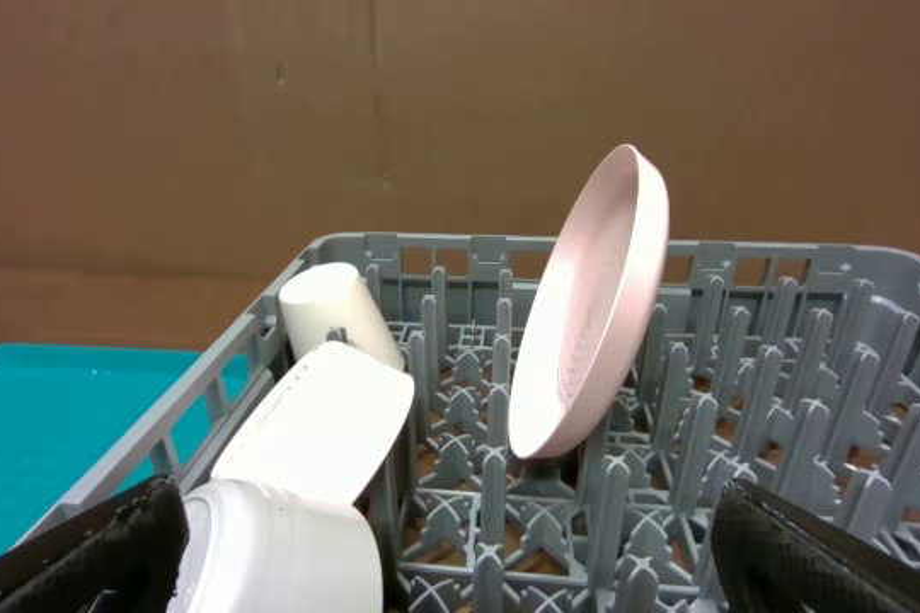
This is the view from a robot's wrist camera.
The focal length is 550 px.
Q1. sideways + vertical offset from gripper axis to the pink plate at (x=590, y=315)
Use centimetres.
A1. 9 centimetres to the right, then 8 centimetres down

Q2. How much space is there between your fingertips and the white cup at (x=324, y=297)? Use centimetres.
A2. 29 centimetres

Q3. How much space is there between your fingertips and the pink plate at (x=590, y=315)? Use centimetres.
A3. 27 centimetres

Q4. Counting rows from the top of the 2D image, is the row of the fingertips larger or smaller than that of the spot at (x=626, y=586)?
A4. smaller

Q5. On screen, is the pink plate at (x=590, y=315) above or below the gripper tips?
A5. above

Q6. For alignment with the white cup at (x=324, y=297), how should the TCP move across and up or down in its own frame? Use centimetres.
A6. 8 centimetres to the left, then 8 centimetres down

